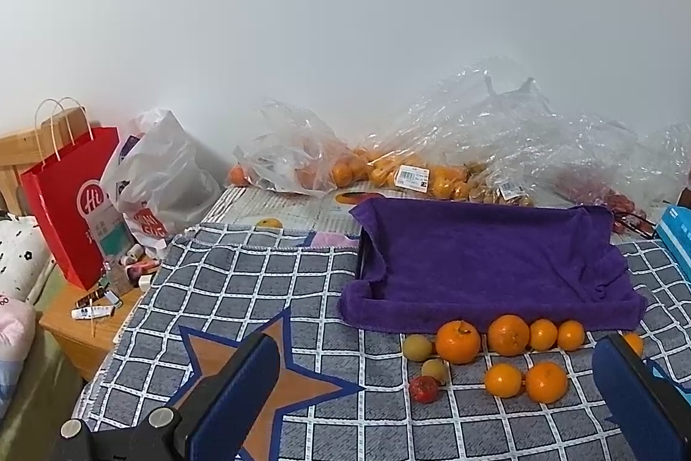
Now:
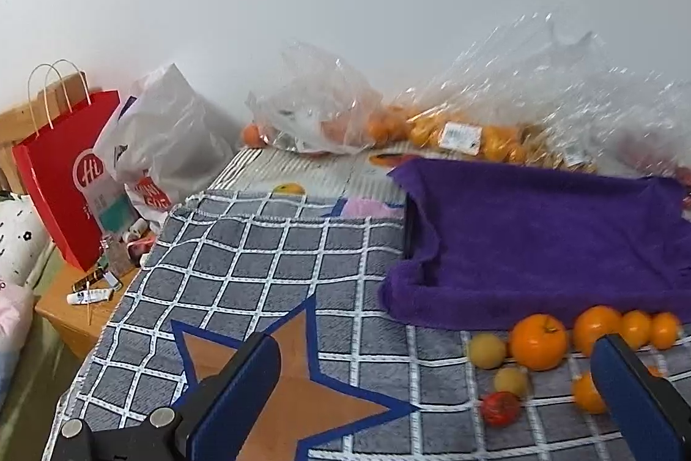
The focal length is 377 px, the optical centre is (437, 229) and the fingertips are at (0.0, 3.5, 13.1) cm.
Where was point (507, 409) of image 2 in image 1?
[427, 389]
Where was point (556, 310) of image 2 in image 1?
[473, 317]
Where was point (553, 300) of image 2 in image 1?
[475, 311]
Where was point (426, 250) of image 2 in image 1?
[375, 272]
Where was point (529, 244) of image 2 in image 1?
[463, 268]
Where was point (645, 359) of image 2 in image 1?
[554, 358]
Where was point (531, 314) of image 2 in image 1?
[451, 320]
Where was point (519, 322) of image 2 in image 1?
[442, 326]
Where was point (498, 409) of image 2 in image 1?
[420, 388]
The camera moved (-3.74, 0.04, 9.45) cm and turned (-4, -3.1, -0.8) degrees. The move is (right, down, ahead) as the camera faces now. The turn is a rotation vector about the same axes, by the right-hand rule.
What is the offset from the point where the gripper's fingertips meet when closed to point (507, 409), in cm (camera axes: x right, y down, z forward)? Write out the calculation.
Match in image 1: (427, 389)
Lens distortion: too large to triangulate
Depth by eye: about 21.9 cm
Right of the camera: about 4.5 cm
Down from the camera: about 11.5 cm
Offset = (right, down, depth) - fingertips = (4.5, 11.5, 21.9) - (0.0, 3.5, 13.1) = (4.5, 8.0, 8.8) cm
Between the fingers? no
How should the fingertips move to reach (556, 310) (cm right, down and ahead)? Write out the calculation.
Match in image 1: (473, 317)
Lens distortion: too large to triangulate
Depth by eye: about 27.8 cm
Right of the camera: about 9.3 cm
Down from the camera: about 6.2 cm
Offset = (right, down, depth) - fingertips = (9.3, 6.2, 27.8) - (0.0, 3.5, 13.1) = (9.3, 2.7, 14.7) cm
Between the fingers? no
